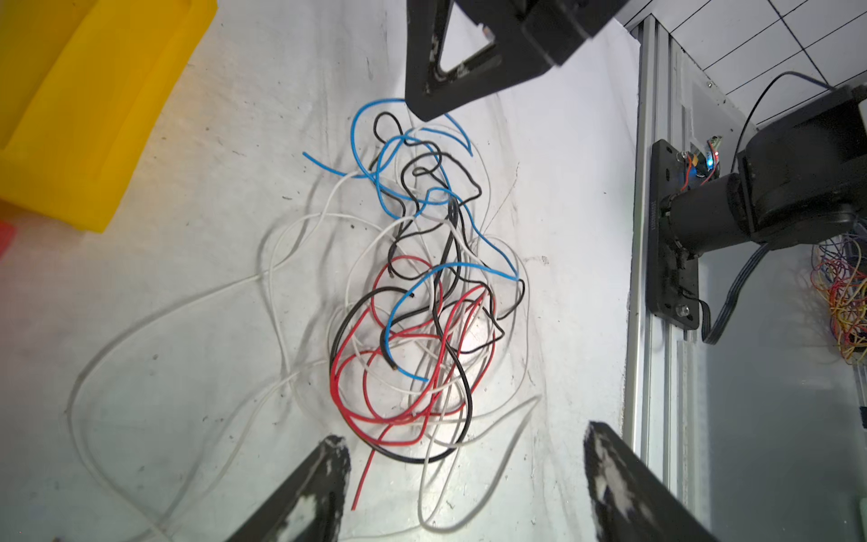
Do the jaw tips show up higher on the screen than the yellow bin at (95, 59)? No.
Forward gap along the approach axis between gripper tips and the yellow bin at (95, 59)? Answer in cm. 6.6 cm forward.
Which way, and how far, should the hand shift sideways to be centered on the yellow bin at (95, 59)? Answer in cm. Roughly 12.5 cm left for the yellow bin at (95, 59).
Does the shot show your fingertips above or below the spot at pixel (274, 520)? The fingertips appear above the spot at pixel (274, 520) in the shot.
